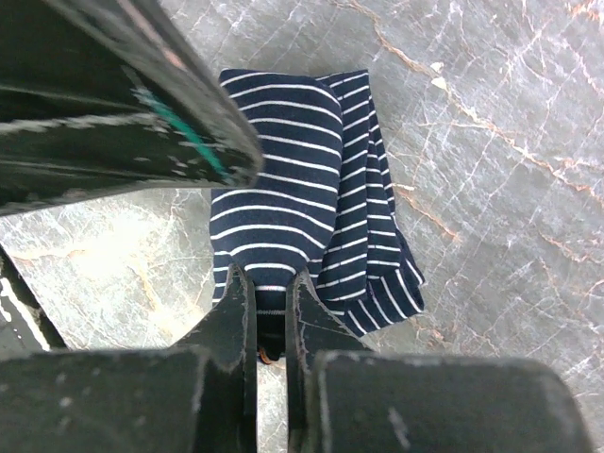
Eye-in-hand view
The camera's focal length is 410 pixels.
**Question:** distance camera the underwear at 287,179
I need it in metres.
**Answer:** Depth: 0.135 m.

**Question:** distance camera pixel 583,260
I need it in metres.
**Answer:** Depth: 0.183 m.

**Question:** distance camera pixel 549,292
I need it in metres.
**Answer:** Depth: 0.183 m.

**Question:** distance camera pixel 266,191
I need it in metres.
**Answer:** Depth: 0.133 m.

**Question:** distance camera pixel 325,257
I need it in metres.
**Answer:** Depth: 0.152 m.

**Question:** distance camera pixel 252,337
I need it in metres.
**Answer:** Depth: 0.084 m.

